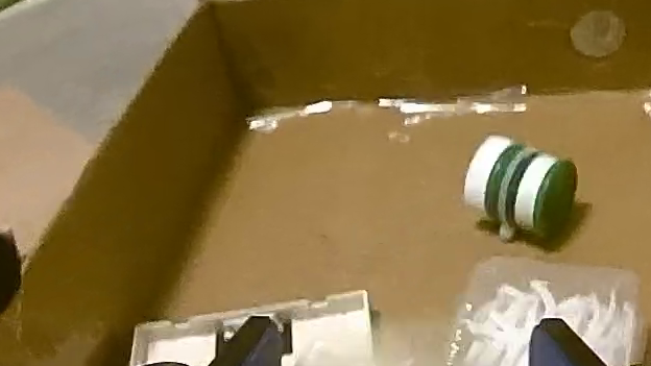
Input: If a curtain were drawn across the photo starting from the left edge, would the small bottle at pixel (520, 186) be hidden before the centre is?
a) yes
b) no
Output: b)
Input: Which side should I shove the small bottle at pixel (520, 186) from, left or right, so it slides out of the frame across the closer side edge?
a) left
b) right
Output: a)
